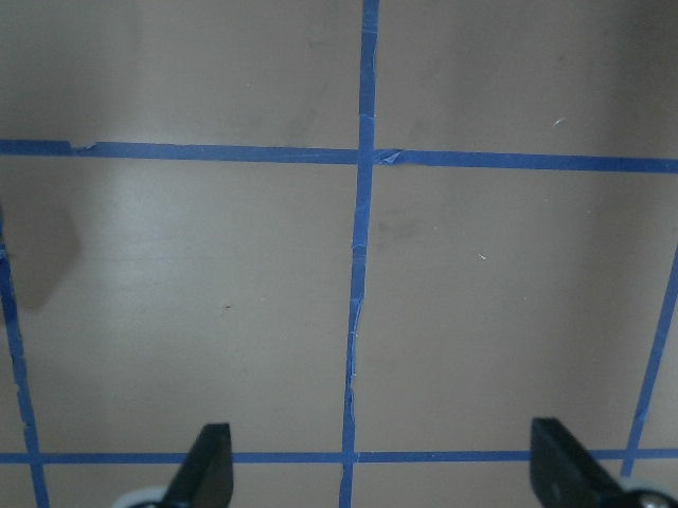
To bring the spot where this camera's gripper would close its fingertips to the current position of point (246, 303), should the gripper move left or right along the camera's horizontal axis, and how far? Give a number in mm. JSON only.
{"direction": "left", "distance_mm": 79}

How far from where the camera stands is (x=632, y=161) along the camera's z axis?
336mm

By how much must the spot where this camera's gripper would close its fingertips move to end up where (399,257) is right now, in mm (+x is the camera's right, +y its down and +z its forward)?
(30, -56, 187)

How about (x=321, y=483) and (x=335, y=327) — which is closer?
(x=335, y=327)

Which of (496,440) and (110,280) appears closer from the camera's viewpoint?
(110,280)

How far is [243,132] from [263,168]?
1.02 inches

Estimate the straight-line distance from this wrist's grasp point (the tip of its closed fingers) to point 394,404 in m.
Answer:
0.232

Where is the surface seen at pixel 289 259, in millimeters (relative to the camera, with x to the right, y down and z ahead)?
(-35, 3, 343)

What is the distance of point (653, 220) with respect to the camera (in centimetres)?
34.9

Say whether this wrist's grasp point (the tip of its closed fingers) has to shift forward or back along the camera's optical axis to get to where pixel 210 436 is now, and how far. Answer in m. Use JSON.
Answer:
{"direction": "back", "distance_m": 0.025}

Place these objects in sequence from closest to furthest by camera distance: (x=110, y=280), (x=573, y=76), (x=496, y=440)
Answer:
(x=573, y=76) → (x=110, y=280) → (x=496, y=440)

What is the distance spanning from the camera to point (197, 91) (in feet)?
1.008

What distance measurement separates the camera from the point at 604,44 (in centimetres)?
31.2

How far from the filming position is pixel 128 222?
0.329 m

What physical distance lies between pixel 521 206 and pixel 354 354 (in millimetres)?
160

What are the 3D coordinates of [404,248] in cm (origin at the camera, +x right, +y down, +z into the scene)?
(4.5, -0.5, 34.5)

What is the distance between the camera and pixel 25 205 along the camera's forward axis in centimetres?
32.2

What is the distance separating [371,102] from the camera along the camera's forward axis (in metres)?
0.315

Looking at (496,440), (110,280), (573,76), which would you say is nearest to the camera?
(573,76)

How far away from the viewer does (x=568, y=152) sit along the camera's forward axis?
332 millimetres

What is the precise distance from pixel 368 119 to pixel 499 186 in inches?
3.99

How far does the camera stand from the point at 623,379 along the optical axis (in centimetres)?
38.8

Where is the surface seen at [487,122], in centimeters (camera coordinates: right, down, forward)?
(9.7, -8.8, 32.3)

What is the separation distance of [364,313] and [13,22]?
0.943 ft

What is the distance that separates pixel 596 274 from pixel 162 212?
1.019ft

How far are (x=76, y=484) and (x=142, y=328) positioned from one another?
5.89 inches

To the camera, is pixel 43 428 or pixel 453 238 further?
pixel 43 428
